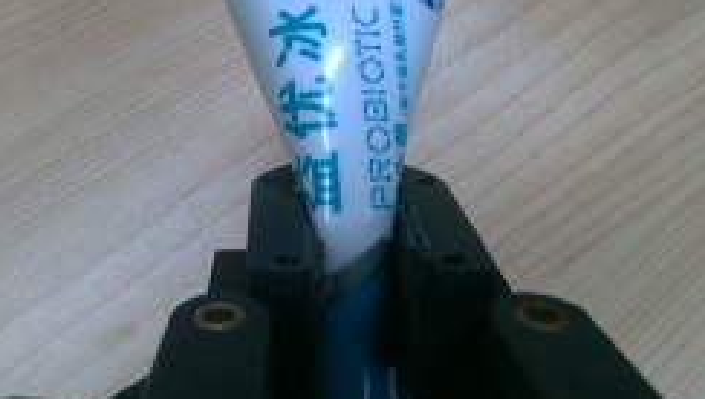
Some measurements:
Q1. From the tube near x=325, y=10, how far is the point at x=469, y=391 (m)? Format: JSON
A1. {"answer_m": 0.05}

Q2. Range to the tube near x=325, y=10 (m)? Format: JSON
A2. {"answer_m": 0.08}

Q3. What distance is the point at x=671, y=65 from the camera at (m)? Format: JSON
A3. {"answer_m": 0.20}

